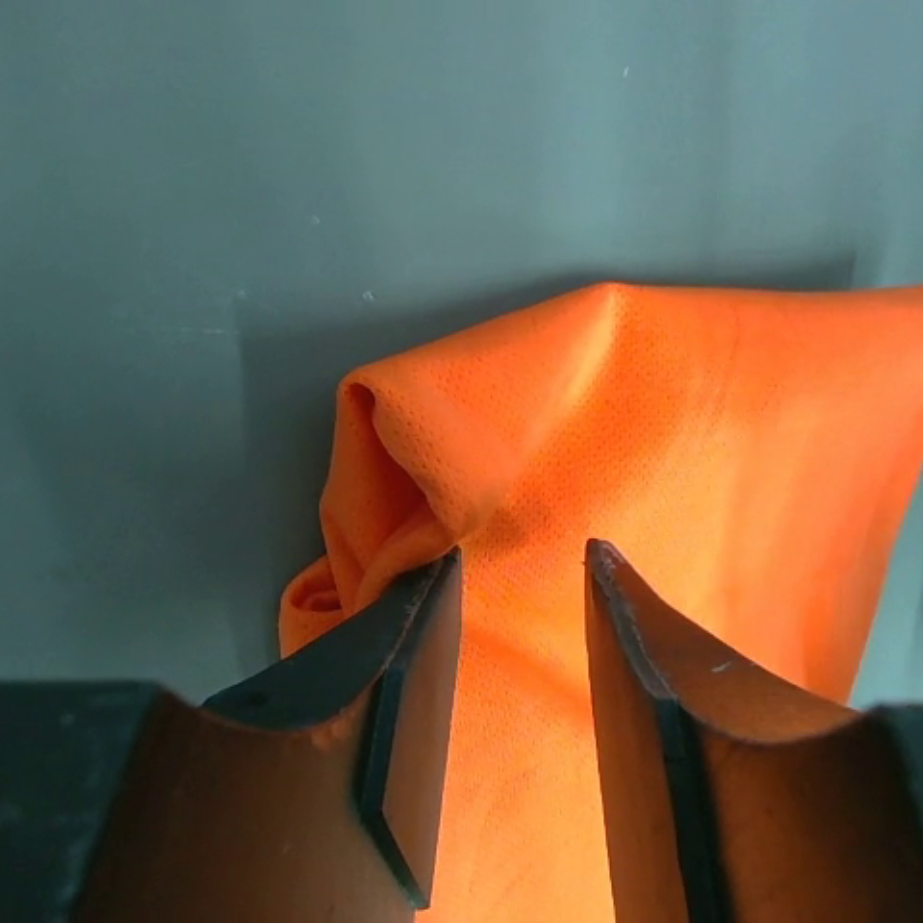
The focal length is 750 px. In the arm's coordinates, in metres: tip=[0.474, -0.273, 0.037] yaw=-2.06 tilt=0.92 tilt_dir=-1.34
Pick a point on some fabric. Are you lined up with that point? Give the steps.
Fabric: pixel (737, 437)
Spot straight below the gripper: (498, 550)
Error right in the picture: about 0.072 m
Error up in the picture: about 0.011 m
Picture right, in the arm's axes = (cos(yaw), sin(yaw)) = (cos(-2.06), sin(-2.06)) = (-0.470, -0.883)
Picture up, in the arm's axes = (-sin(yaw), cos(yaw)) = (0.883, -0.470)
Move = error right * picture right + error up * picture up = 0.072 * (-0.470, -0.883) + 0.011 * (0.883, -0.470) = (-0.024, -0.069) m
New position = tip + move = (0.474, -0.273) + (-0.024, -0.069) = (0.450, -0.342) m
Distance to move = sqrt((-0.024)^2 + (-0.069)^2) = 0.073 m
Lined up (within 0.02 m)? 0.073 >= 0.02, so no
